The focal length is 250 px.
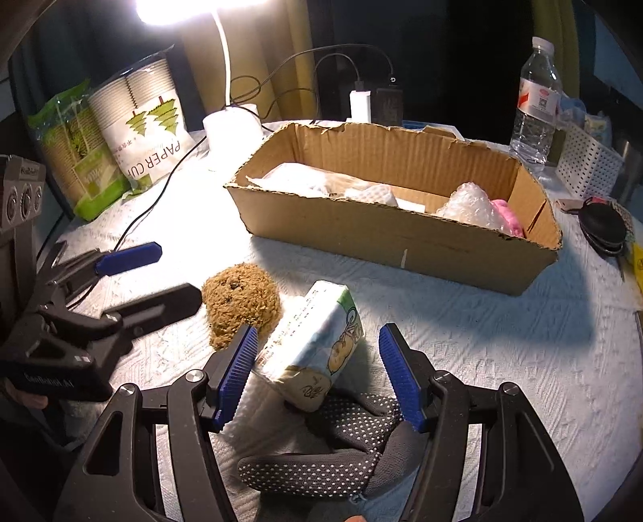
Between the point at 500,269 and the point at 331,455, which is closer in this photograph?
the point at 331,455

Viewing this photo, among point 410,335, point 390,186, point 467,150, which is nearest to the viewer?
point 410,335

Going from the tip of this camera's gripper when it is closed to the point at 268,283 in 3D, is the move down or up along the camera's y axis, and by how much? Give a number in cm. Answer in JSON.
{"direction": "up", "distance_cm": 2.3}

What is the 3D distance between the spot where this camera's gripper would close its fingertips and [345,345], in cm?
1.8

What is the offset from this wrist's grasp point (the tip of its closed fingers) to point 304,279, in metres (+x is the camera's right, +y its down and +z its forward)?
(-0.012, -0.023, 0.067)

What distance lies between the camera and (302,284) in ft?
0.636

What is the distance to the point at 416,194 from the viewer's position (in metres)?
0.244

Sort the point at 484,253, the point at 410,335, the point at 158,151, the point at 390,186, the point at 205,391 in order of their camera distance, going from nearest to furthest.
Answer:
the point at 205,391
the point at 484,253
the point at 410,335
the point at 390,186
the point at 158,151

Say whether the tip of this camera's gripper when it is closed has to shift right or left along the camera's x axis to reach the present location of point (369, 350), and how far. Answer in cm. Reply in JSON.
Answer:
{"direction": "right", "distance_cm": 3.4}

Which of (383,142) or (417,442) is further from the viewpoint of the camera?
(383,142)

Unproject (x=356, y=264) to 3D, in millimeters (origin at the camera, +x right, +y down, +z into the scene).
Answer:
(31, 1, 200)

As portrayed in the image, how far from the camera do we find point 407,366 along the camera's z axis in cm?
8.2

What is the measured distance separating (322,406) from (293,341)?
4.8 centimetres

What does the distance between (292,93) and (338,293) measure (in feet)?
1.782

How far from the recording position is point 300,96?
0.482 m

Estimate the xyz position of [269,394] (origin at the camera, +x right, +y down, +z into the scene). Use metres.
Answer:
(-0.031, 0.085, 0.141)

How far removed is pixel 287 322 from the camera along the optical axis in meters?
0.123

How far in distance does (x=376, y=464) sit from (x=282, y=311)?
0.405ft

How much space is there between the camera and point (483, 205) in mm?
130

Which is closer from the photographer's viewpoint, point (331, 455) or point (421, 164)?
point (331, 455)

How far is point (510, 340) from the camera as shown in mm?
136

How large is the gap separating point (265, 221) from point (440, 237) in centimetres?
13.7

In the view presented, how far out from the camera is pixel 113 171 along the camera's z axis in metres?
0.311

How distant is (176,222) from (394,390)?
29.1cm

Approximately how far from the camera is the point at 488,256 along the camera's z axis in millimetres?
136

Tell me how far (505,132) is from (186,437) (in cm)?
92.4

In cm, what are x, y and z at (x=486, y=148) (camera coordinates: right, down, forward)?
(16.5, -11.2, 18.3)
